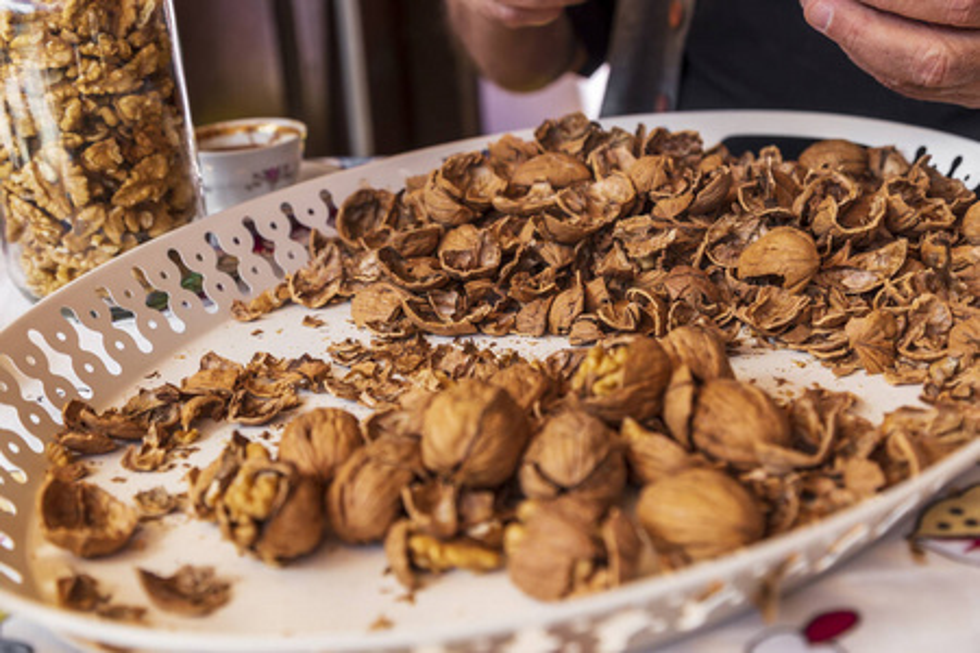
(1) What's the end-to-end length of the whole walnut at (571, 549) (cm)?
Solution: 4.2
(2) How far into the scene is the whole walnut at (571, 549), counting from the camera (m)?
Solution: 0.428
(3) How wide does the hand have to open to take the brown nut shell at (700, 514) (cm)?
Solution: 3.8
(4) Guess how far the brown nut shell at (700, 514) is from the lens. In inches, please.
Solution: 17.1
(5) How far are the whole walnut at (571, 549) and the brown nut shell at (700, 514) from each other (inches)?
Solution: 1.6
